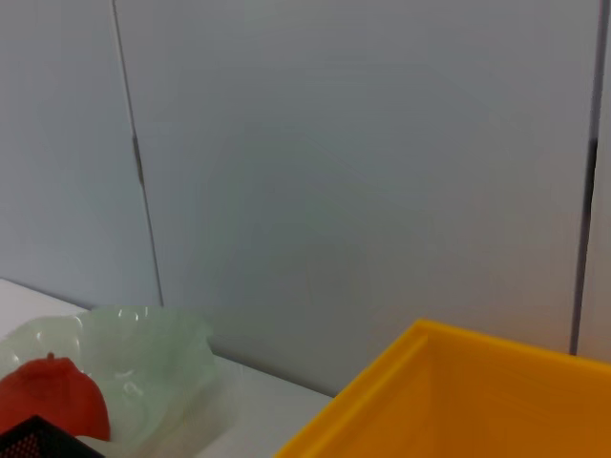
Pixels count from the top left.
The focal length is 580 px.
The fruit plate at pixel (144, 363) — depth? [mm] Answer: I'd estimate 520 mm.
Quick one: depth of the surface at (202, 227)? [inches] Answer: 20.7 in from the camera.
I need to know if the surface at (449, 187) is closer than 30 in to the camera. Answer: yes
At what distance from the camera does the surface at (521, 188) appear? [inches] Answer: 14.1 in, roughly.
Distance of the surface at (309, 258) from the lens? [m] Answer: Roughly 0.468 m from the viewpoint.
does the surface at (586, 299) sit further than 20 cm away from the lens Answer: yes
